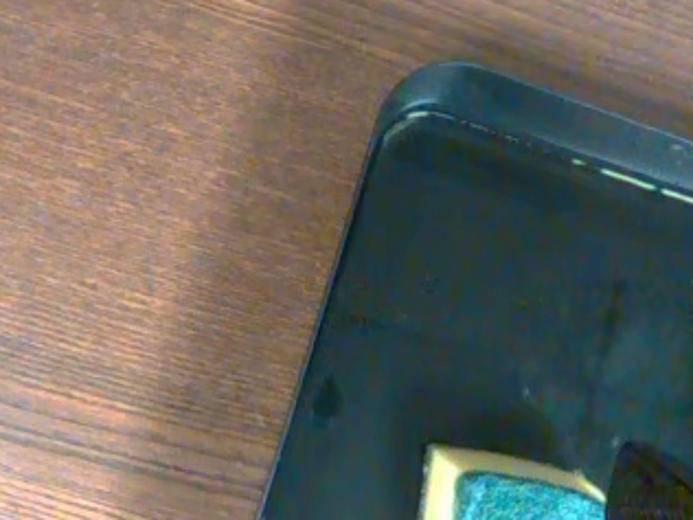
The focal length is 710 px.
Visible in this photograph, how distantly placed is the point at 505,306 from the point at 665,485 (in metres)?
0.176

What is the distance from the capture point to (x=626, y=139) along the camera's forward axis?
0.785ft

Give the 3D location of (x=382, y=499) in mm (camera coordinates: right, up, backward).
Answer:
(12, -83, -255)

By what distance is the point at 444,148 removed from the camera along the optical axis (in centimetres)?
25.9

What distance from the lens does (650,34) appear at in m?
0.276

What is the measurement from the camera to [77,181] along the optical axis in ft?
0.786

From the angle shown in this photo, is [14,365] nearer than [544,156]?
Yes

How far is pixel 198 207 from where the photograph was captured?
0.246 m

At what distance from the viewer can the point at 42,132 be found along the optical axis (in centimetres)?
23.8

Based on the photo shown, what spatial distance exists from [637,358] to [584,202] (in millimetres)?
59

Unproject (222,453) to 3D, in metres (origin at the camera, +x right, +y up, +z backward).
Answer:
(-0.043, -0.067, -0.246)

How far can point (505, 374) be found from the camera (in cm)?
26.2

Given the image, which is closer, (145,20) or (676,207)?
(145,20)

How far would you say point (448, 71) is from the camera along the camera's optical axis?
0.719ft

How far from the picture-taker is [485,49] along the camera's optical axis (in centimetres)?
26.5

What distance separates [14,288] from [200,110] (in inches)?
3.53

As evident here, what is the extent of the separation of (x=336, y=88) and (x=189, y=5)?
61mm

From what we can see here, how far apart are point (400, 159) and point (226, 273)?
0.074 metres

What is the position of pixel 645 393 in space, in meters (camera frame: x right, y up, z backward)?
(0.106, -0.048, -0.270)

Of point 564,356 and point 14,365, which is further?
point 564,356

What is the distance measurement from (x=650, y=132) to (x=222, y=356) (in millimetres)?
156
